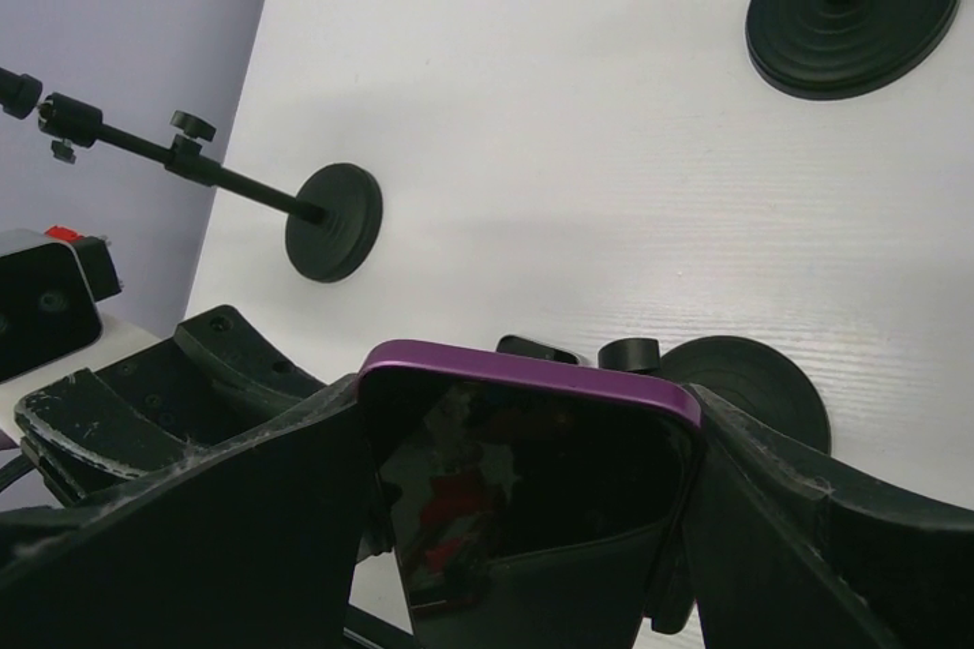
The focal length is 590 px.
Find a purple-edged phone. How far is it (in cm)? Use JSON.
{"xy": [538, 453], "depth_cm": 11.9}
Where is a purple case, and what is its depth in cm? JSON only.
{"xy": [490, 367], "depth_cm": 11.2}
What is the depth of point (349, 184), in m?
0.52
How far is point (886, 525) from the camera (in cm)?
6.2
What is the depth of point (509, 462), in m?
0.12
